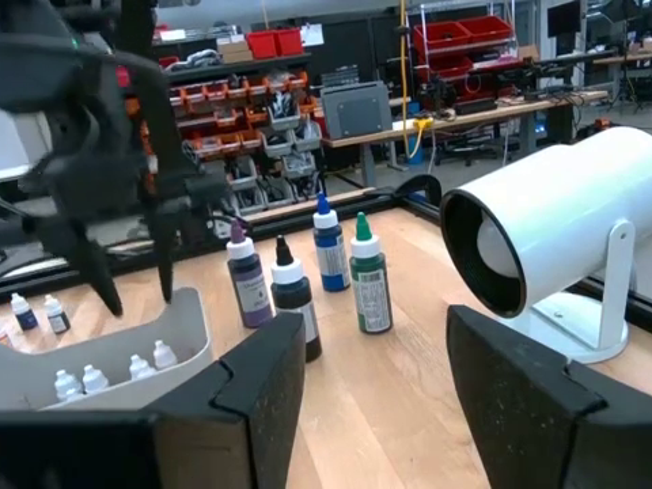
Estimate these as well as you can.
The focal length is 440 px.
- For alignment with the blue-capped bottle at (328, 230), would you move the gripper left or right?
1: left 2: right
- 1
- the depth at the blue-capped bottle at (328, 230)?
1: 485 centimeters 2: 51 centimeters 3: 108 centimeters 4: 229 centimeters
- 2
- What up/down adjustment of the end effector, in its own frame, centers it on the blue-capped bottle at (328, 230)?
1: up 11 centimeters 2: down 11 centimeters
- 2
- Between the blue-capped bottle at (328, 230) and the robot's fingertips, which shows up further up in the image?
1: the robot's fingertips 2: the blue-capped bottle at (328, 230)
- 2
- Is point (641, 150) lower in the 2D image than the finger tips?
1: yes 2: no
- 2
